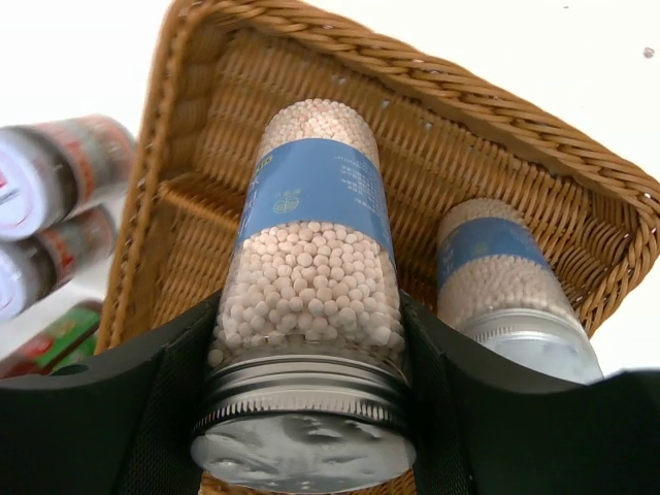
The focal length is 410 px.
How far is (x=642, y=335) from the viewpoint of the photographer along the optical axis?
304 millimetres

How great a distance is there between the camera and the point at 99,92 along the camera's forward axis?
28.4 cm

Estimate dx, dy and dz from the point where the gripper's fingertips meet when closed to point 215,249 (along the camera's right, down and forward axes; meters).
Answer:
(-0.083, -0.020, 0.165)

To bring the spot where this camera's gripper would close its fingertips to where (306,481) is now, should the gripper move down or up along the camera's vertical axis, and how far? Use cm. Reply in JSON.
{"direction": "down", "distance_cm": 4.2}

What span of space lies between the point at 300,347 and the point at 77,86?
29.1 centimetres

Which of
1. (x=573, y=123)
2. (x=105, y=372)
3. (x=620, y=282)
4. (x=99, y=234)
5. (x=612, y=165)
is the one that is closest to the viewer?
(x=105, y=372)

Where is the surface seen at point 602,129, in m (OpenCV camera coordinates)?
(0.170, -0.078, 0.249)

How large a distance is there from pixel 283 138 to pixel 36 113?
23.6 centimetres

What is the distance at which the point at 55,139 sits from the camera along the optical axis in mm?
235

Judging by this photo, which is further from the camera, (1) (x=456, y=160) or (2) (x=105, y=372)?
(1) (x=456, y=160)

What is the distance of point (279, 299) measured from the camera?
0.344 feet

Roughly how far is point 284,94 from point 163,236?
0.435 feet

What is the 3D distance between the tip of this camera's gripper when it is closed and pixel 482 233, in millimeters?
110

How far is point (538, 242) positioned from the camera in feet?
0.907

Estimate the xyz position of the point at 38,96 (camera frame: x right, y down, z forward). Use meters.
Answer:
(-0.213, -0.115, 0.291)

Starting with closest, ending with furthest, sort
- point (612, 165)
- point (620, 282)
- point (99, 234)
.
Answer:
point (612, 165)
point (620, 282)
point (99, 234)

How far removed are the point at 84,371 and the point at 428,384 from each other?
7.2 cm

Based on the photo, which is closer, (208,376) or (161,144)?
(208,376)

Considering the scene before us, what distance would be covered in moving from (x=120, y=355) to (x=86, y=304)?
1.092 feet

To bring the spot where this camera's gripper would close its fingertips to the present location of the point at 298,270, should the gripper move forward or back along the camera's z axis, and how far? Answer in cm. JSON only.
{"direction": "back", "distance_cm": 3.8}

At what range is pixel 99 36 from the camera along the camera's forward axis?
0.879 feet

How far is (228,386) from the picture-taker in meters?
0.091

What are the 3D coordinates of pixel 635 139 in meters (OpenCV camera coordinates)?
(0.191, -0.071, 0.249)

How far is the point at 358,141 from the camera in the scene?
0.181 metres

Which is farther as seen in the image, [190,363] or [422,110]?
[422,110]

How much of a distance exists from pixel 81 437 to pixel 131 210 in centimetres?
21.8

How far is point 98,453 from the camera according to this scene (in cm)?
6.5
